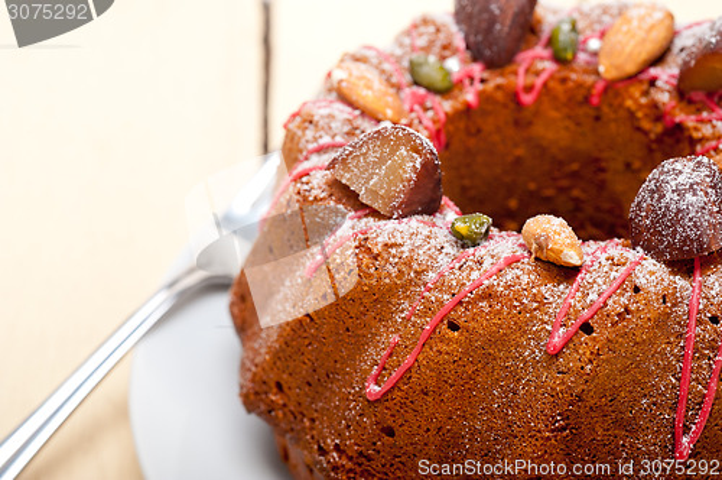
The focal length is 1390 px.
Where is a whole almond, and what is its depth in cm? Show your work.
Pixel: (367, 91)
Opposite edges: (335, 67), (403, 117)
Span in the image = √((403 - 335)² + (117 - 67)²) = 84 px
True span ≈ 2.1 cm
Distance = focal length · true span / span in the image = 1390 · 2.1 / 84 = 34.8 cm
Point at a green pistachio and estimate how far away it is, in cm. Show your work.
Pixel: (565, 39)
Opposite edges: (563, 62), (566, 18)
Span in the image = √((566 - 563)² + (62 - 18)²) = 44 px
True span ≈ 1.2 cm
Distance = focal length · true span / span in the image = 1390 · 1.2 / 44 = 37.9 cm
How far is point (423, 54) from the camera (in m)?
0.37
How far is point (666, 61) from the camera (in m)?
0.36
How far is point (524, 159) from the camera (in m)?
0.38
